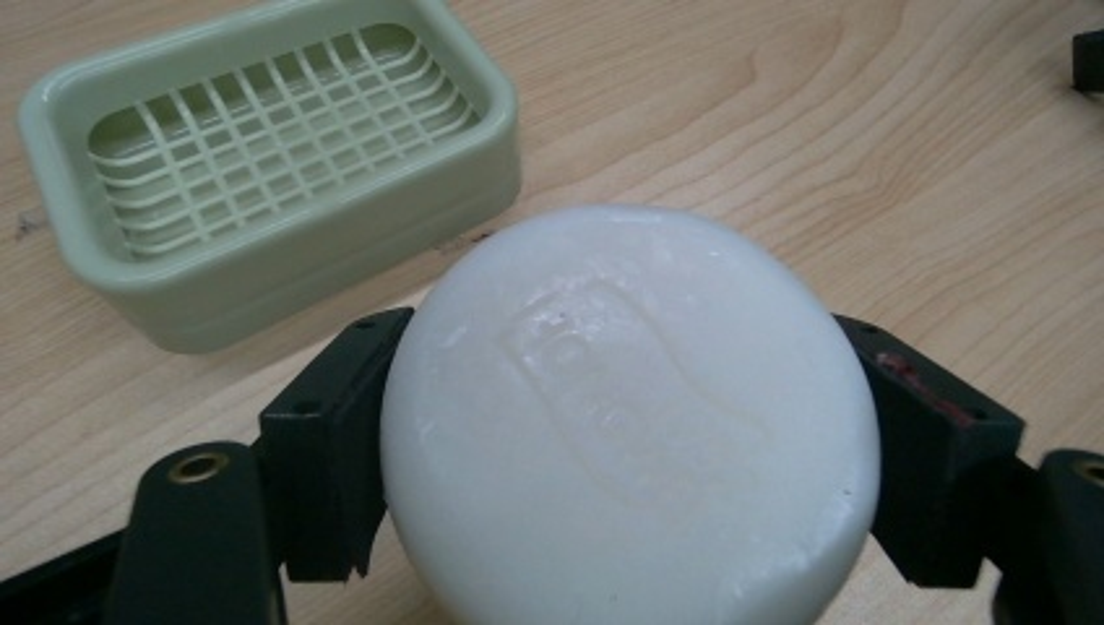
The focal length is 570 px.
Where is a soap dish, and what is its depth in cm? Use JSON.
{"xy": [266, 167], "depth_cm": 16.6}
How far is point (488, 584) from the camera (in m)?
0.062
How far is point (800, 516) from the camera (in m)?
0.063
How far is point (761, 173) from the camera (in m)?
0.198
